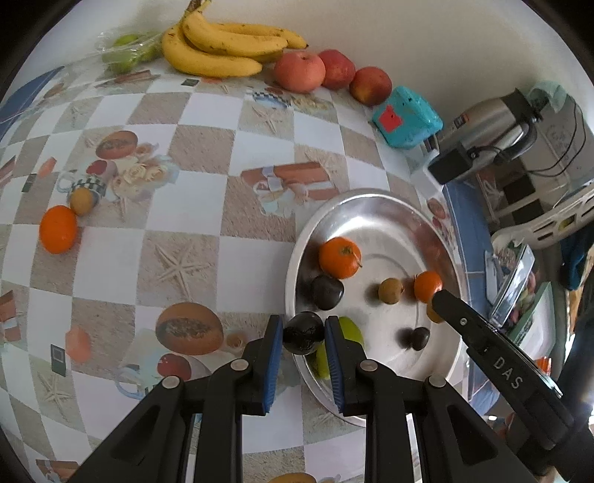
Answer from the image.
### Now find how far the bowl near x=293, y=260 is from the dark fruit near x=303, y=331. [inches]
~2.4in

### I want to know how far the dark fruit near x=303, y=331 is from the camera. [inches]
~4.5in

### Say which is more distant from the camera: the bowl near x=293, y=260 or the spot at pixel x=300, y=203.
the spot at pixel x=300, y=203

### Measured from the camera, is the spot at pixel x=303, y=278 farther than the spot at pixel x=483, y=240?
nope

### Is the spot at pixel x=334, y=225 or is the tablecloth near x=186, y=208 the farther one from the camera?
the spot at pixel x=334, y=225

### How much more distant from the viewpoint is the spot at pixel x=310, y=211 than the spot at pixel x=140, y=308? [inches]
~3.1in

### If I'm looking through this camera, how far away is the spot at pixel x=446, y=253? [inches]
~9.6in

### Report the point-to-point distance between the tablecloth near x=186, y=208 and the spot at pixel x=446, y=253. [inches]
~11.5in

